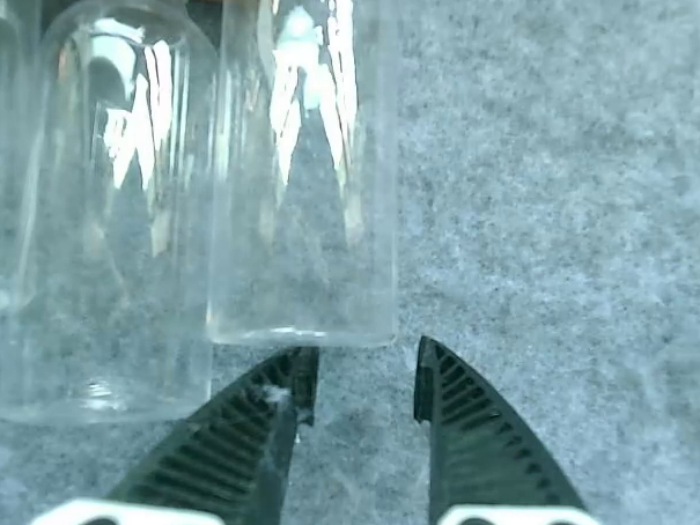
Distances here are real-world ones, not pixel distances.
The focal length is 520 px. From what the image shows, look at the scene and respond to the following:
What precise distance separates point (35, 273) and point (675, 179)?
174 mm

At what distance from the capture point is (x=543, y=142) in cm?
14.3

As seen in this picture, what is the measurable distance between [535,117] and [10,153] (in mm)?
144

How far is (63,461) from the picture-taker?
133 mm

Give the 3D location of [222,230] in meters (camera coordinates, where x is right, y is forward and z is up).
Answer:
(-0.034, 0.141, 0.009)

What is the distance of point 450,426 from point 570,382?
0.054 metres

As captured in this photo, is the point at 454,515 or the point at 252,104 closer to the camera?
the point at 454,515

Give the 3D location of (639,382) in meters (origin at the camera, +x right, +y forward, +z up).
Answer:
(0.075, 0.134, -0.031)

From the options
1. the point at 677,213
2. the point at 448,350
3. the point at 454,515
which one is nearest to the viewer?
the point at 454,515

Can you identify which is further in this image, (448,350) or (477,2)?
(477,2)

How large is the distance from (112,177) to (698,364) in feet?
0.535

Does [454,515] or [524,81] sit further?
[524,81]

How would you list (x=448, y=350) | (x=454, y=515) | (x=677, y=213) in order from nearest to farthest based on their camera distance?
(x=454, y=515) → (x=448, y=350) → (x=677, y=213)

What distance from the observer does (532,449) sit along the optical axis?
89mm

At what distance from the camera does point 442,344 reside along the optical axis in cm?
13.6

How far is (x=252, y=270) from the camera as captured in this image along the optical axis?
0.458 feet

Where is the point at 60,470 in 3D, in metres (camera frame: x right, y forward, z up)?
(-0.072, 0.133, -0.052)

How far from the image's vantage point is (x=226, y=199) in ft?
0.466

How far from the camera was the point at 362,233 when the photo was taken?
140 millimetres

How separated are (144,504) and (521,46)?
0.469ft

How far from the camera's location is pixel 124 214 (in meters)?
0.142

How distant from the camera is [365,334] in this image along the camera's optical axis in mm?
137
